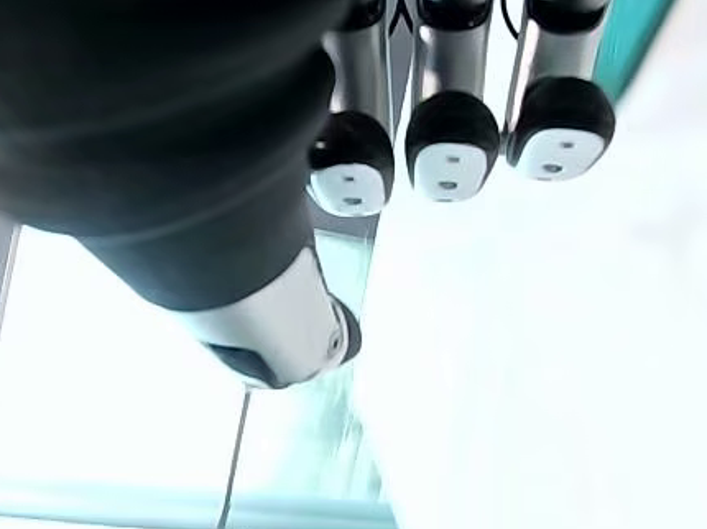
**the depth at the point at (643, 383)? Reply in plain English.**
The point at (643, 383) lies at roughly 25.0cm from the camera.

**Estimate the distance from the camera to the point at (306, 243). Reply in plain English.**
The point at (306, 243) appears at a camera distance of 8.8cm.

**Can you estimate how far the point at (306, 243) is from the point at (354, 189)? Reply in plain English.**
Between the point at (354, 189) and the point at (306, 243), the distance is 3.4cm.

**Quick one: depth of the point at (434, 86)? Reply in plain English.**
The camera's distance to the point at (434, 86) comes out to 12.1cm.

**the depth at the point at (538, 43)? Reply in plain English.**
Relative to the camera, the point at (538, 43) sits at a depth of 10.1cm.

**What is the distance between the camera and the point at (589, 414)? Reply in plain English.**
The distance between the lens and the point at (589, 414) is 29.2cm.

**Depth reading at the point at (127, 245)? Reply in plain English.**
From where the picture was taken, the point at (127, 245) is about 6.7cm away.

